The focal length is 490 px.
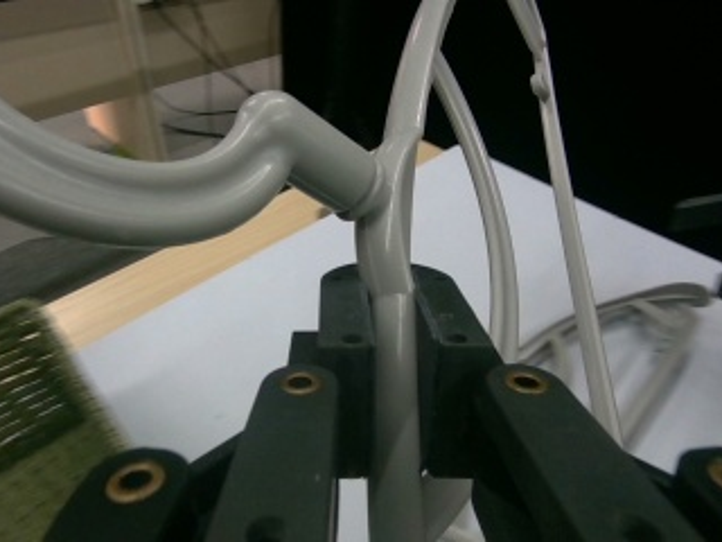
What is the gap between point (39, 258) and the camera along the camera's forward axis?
4.787 feet

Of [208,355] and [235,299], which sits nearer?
[208,355]

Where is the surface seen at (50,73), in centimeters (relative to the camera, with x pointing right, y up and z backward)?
(-90.4, 57.6, -138.1)

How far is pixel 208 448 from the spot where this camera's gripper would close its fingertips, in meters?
0.31

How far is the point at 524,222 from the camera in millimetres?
621

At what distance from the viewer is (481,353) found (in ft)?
0.24

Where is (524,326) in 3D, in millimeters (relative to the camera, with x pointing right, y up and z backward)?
(161, -55, -489)

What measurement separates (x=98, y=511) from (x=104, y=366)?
1.372ft

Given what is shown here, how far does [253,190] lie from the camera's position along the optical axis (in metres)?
0.07

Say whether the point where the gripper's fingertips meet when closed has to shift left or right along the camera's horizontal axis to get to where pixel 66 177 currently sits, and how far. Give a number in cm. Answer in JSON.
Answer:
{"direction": "left", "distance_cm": 4.0}

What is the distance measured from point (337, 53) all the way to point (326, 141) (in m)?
1.54

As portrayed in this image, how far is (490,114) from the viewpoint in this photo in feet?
4.01

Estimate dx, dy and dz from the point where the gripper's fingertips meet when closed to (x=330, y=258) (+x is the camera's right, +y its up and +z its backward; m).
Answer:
(-0.039, 0.021, -0.431)

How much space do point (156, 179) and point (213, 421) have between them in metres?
0.36

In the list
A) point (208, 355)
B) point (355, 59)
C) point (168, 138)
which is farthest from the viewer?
point (168, 138)

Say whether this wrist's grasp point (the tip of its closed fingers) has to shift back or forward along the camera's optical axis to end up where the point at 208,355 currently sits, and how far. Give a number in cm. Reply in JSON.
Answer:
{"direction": "forward", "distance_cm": 31.9}

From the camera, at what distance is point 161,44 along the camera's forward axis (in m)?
1.55

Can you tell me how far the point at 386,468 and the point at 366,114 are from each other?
5.259 ft

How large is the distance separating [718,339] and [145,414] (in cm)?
54.0

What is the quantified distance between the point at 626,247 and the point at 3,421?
0.64 metres

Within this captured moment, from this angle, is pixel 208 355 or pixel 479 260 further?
pixel 479 260

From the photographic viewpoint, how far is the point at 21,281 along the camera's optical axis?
4.542 ft

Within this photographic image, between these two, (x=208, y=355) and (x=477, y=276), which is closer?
(x=208, y=355)

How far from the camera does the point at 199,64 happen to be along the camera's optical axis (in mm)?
1692

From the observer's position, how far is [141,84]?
1590 millimetres

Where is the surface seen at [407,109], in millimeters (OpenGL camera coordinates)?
(11, 38, -117)

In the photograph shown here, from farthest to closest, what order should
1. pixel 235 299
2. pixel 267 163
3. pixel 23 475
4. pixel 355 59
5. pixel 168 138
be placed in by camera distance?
pixel 168 138
pixel 355 59
pixel 235 299
pixel 23 475
pixel 267 163
